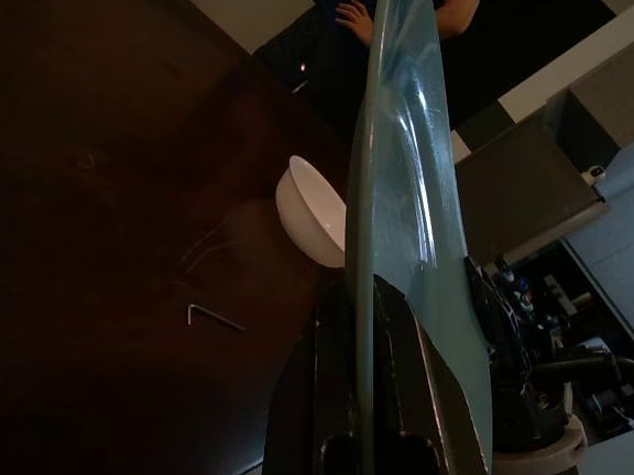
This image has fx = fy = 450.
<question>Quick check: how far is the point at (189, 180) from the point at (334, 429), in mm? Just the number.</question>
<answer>343</answer>
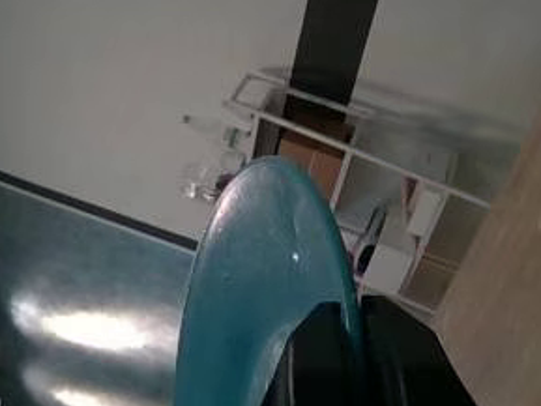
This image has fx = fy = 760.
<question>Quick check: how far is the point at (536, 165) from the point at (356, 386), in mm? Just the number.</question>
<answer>673</answer>
